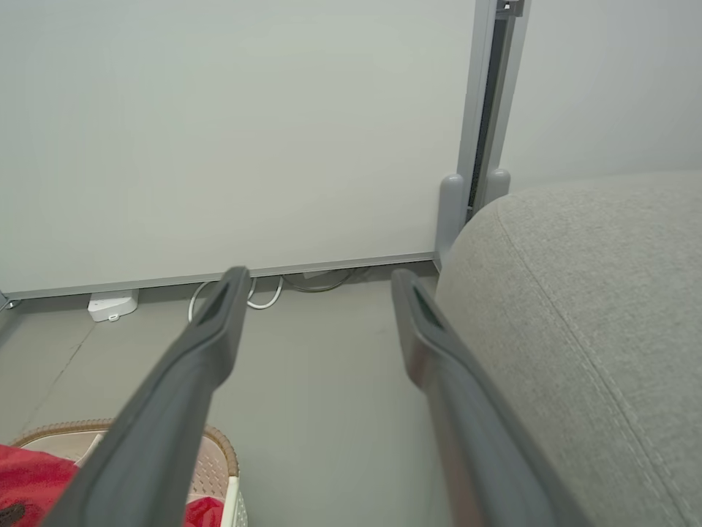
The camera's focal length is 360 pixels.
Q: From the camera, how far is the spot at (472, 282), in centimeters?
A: Depth: 32.7 cm.
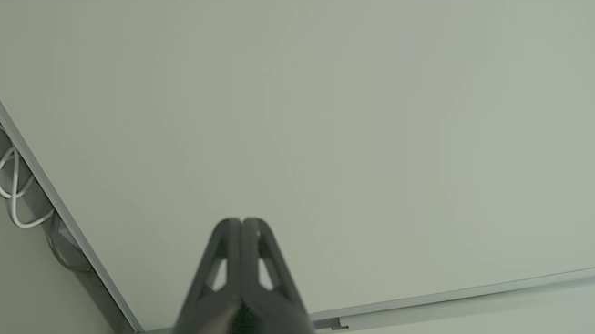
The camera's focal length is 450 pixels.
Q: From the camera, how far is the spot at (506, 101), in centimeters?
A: Depth: 67.4 cm.
